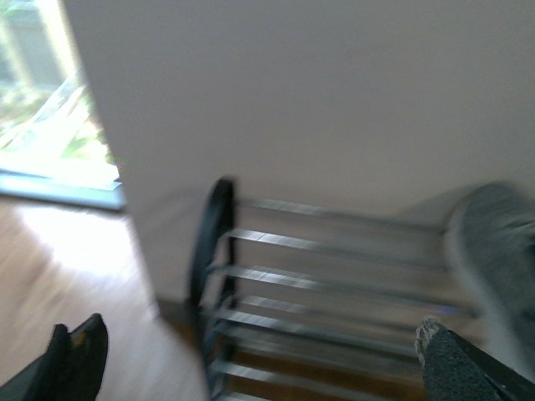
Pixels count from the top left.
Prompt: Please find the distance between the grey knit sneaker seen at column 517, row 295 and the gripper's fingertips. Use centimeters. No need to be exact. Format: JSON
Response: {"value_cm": 34}

